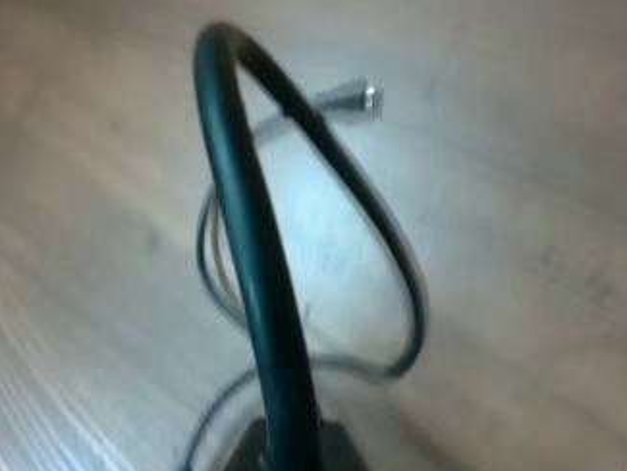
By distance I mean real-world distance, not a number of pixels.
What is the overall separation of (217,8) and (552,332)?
1.207 feet

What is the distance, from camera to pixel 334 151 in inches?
16.36

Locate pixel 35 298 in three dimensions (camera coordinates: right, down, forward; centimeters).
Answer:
(-22.1, 5.0, 49.2)

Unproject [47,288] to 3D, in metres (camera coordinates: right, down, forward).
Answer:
(-0.211, 0.042, 0.490)

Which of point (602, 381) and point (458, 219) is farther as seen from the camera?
point (458, 219)

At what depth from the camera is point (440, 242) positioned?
378 millimetres

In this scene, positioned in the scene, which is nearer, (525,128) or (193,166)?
(525,128)

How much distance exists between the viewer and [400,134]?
1.355 feet

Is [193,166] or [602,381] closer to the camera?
[602,381]

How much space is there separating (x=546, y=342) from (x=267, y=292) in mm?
292

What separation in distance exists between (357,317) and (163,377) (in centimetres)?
14.2

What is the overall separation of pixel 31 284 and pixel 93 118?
14.9 cm

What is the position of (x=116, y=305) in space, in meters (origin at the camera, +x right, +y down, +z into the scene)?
(-0.145, 0.052, 0.458)

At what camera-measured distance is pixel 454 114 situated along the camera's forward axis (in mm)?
403

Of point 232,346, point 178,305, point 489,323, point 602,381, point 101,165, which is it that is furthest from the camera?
point 101,165

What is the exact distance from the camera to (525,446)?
325 mm

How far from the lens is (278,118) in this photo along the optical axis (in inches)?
17.93

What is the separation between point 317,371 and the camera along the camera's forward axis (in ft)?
1.253

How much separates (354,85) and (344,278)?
141 mm

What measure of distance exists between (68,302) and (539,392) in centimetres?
34.0

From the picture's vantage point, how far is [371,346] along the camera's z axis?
374 millimetres

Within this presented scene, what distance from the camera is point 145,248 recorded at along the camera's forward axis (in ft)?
1.525

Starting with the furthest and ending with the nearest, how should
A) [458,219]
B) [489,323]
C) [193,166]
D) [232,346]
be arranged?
[193,166] → [232,346] → [458,219] → [489,323]
